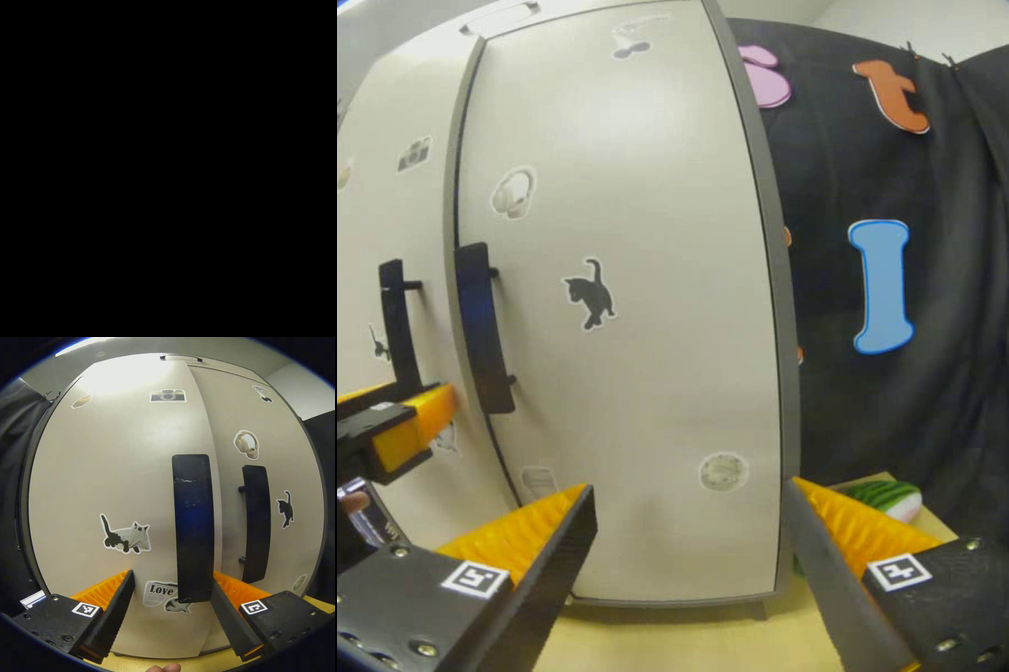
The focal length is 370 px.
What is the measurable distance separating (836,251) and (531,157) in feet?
1.795

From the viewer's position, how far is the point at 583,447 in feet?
0.944

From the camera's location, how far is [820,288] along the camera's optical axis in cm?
61.2

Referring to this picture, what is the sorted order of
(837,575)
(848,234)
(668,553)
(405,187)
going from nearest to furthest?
(837,575) < (405,187) < (668,553) < (848,234)

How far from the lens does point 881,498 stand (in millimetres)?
438

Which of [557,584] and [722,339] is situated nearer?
[557,584]

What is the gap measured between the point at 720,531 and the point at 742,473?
0.273 ft

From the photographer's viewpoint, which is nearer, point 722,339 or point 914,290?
point 722,339

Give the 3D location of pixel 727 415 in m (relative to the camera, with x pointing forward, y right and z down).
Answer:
(0.276, 0.044, 0.071)

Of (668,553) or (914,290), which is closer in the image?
(668,553)

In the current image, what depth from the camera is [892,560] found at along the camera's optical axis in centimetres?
6.6

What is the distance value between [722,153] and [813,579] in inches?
11.87

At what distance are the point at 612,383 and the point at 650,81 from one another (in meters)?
0.298

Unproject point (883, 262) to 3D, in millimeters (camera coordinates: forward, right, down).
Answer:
(594, 407, -163)

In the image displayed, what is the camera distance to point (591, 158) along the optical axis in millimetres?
250

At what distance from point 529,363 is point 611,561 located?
260 millimetres

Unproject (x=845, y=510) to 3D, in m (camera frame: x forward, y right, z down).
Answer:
(0.110, 0.065, 0.075)

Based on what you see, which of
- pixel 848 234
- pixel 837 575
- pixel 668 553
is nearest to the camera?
pixel 837 575

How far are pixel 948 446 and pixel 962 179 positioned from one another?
2.371 feet

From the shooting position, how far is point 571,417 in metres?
0.283

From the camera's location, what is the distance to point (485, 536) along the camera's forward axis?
9.2 cm

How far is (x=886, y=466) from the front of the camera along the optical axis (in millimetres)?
669

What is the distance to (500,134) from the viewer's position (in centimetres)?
24.8
